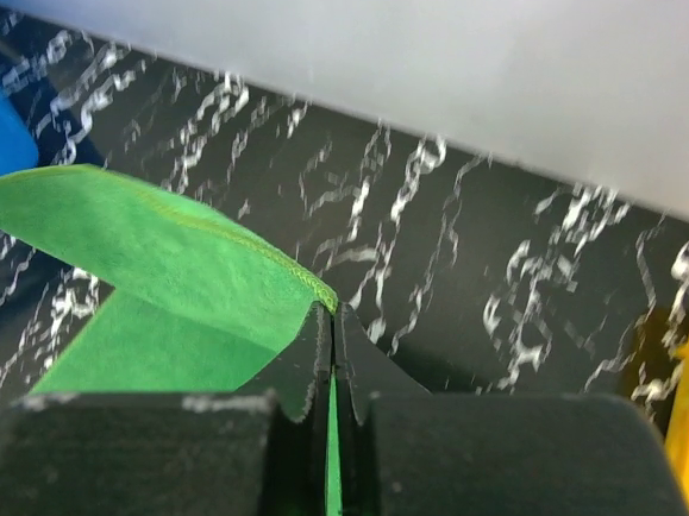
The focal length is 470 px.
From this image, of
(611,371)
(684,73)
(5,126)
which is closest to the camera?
(684,73)

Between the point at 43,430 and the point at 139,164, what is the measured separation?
1.519ft

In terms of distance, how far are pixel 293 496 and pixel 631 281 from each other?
37.0 cm

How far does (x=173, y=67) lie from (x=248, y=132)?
0.133 meters

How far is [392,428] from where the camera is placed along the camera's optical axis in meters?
0.034

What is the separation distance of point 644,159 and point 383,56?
0.681 feet

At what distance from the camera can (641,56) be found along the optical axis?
271 mm

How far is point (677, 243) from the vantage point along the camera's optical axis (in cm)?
35.8

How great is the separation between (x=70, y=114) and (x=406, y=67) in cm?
36.0

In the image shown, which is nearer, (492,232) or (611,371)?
(611,371)

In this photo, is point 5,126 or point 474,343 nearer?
point 474,343

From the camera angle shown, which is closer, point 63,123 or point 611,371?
point 611,371

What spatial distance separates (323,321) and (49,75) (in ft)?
1.817

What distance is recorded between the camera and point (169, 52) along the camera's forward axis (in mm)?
497

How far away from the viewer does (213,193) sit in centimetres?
42.4

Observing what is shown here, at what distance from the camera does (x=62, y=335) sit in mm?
384

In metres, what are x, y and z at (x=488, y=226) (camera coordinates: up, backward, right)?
(0.026, -0.381, 0.117)

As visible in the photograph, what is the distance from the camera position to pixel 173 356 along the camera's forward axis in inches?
14.43

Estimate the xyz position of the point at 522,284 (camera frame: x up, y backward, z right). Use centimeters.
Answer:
(-2.0, -35.9, 13.7)

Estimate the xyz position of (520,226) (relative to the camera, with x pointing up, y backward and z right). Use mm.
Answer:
(26, -378, 142)

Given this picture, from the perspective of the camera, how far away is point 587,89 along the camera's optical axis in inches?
12.09

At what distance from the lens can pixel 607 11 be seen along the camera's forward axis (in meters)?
0.257

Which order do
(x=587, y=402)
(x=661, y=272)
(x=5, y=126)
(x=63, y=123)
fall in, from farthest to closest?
(x=63, y=123) → (x=5, y=126) → (x=661, y=272) → (x=587, y=402)
